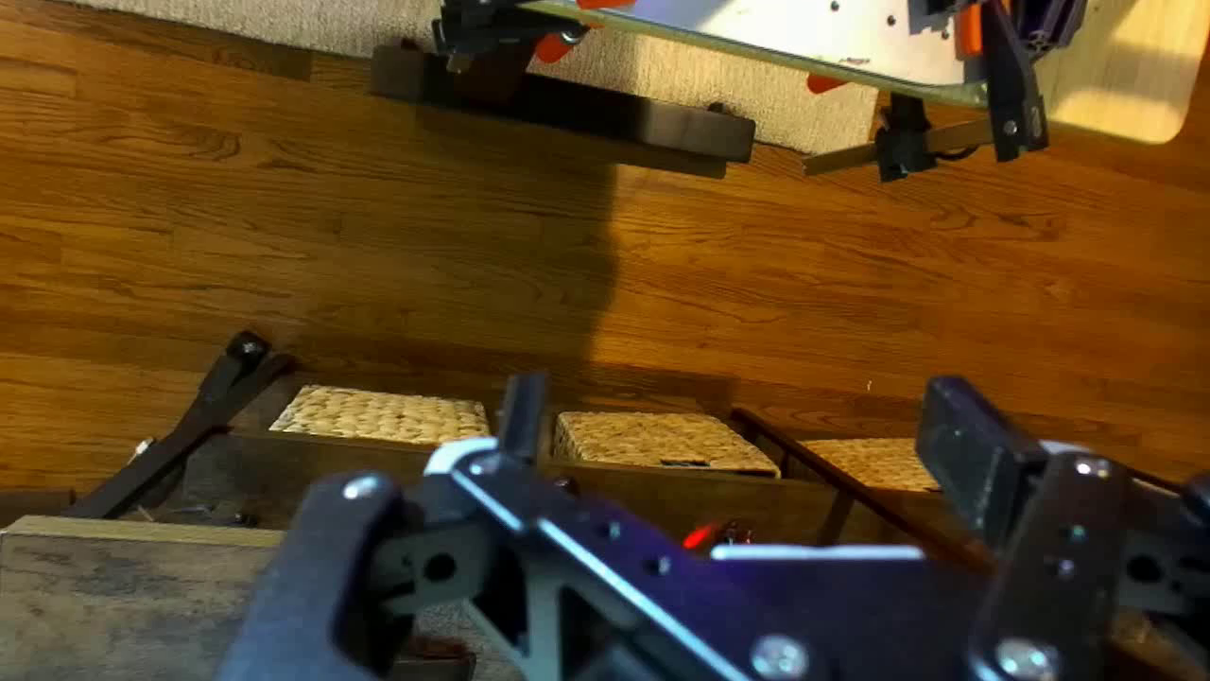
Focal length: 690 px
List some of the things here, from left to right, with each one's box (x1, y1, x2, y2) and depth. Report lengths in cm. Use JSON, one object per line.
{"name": "black metal bracket", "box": [63, 331, 294, 518], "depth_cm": 117.9}
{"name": "beige rug", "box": [79, 0, 876, 153], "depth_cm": 132.7}
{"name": "woven wicker basket", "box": [269, 385, 490, 445], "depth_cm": 103.4}
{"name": "orange clamp", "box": [535, 34, 575, 63], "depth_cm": 52.0}
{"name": "woven wicker basket", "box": [553, 412, 780, 477], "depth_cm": 117.0}
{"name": "woven wicker basket", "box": [801, 439, 940, 492], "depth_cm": 130.2}
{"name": "black metal bracket", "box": [875, 0, 1048, 182], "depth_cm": 43.8}
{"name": "orange clamp", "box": [956, 0, 1011, 59], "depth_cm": 43.4}

